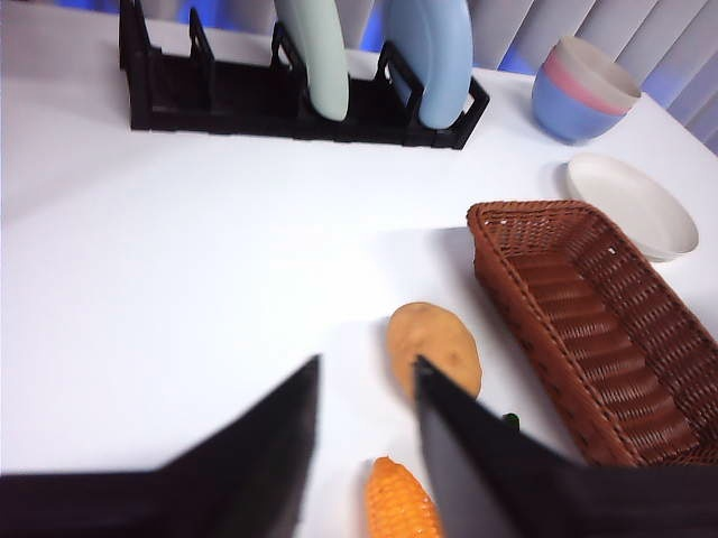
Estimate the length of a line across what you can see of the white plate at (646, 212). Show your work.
Physical size ≈ 19.5 cm
Edges: (574, 157), (690, 250)
Size in the image = √((690 − 574)² + (250 − 157)²) = 149 px
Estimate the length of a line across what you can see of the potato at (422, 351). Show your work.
Physical size ≈ 6.3 cm
Edges: (390, 353), (476, 348)
Size in the image = √((476 − 390)² + (353 − 348)²) = 86 px
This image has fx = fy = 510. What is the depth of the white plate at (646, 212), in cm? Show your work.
Distance = focal length × physical size / size in the image = 510 × 19.5 / 149 = 66.7 cm
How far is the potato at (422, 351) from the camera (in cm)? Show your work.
Distance = focal length × physical size / size in the image = 510 × 6.3 / 86 = 37.4 cm
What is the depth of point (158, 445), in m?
0.31
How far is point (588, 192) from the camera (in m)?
0.71
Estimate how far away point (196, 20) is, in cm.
50.9
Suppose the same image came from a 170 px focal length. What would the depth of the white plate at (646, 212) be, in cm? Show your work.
Distance = focal length × physical size / size in the image = 170 × 19.5 / 149 = 22.2 cm
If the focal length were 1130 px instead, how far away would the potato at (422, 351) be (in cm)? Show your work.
Distance = focal length × physical size / size in the image = 1130 × 6.3 / 86 = 82.8 cm
